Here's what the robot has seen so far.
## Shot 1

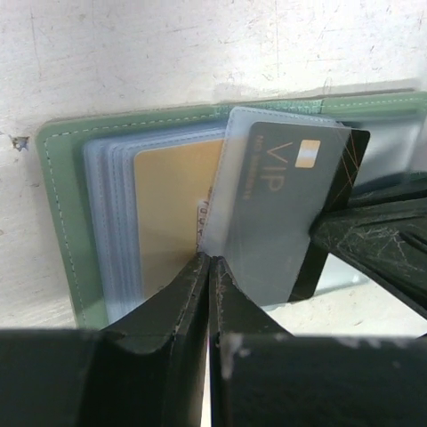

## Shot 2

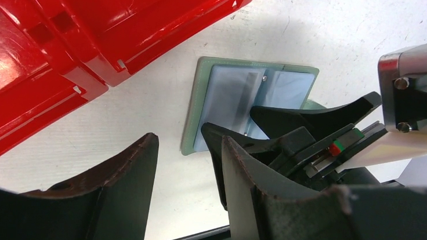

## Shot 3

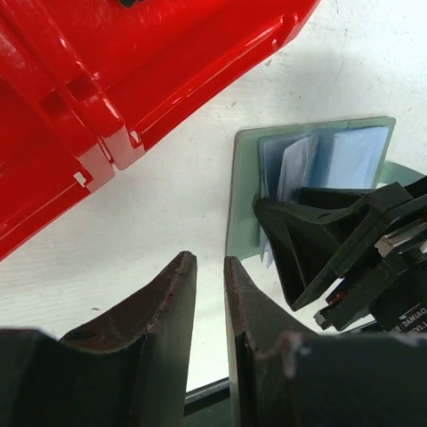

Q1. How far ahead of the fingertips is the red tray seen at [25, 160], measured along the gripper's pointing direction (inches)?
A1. About 2.1 inches.

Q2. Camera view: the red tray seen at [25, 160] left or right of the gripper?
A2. Left.

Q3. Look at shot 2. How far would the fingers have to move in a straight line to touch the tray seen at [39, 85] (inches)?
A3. About 3.9 inches.

